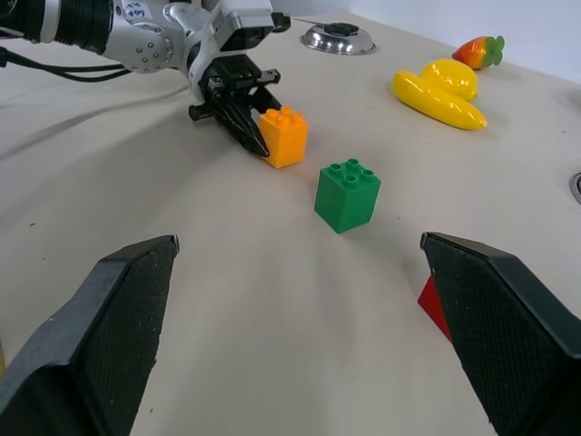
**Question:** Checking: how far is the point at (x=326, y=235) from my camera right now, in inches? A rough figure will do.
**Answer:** 10 in

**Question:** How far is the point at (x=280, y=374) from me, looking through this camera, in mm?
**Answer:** 176 mm

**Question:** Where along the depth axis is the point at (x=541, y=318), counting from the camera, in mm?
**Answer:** 60 mm

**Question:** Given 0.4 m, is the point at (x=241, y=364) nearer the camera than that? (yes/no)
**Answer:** yes

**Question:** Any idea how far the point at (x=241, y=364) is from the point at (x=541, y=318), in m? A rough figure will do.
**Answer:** 0.15 m

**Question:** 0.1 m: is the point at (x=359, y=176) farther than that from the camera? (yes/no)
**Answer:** yes

